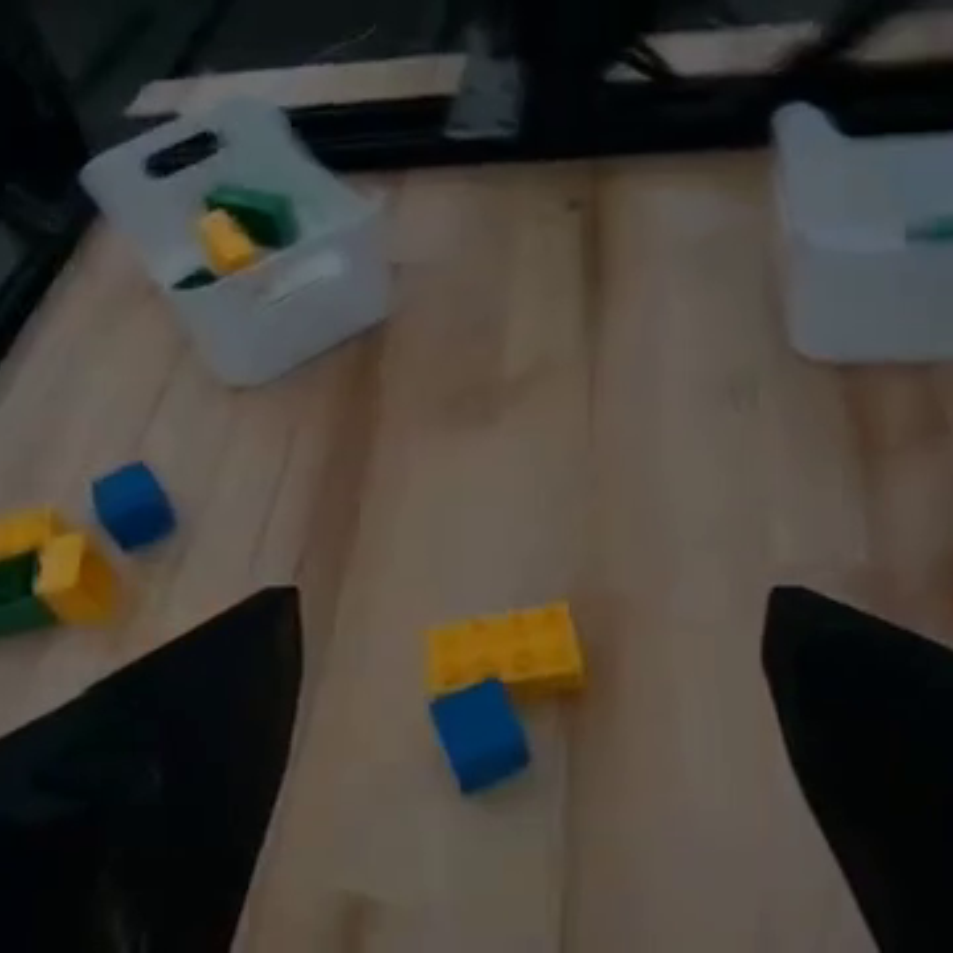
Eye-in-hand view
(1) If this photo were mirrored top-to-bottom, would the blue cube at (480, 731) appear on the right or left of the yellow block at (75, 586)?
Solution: Right
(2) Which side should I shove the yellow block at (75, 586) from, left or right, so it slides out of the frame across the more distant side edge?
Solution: Left
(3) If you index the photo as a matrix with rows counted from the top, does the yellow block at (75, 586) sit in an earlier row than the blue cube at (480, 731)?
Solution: Yes
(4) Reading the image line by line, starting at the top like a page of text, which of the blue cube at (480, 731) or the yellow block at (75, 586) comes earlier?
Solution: The yellow block
